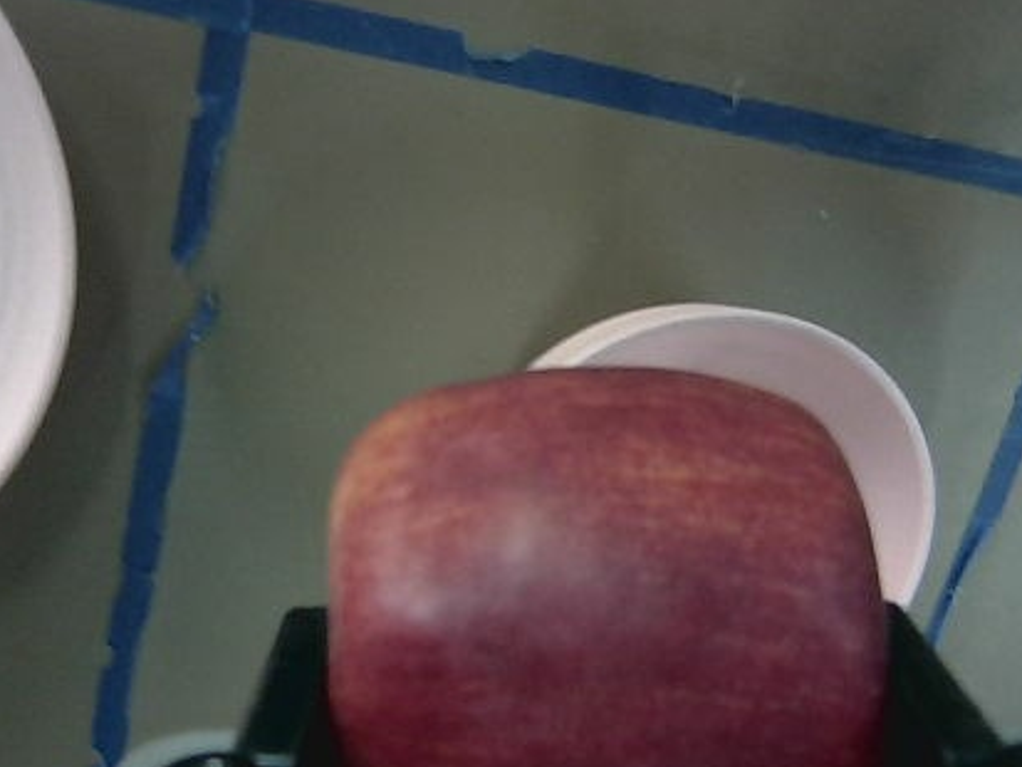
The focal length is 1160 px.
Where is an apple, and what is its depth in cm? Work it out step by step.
Location: (605, 609)
Edge pixels: (330, 664), (884, 664)
Span in the image = 884 − 330 = 554 px
Real span ≈ 6.3 cm
Depth = focal length × real span / span in the image = 1160 × 6.3 / 554 = 13.2 cm
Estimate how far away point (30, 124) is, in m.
0.24
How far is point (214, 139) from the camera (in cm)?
27.5
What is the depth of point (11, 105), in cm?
24.1
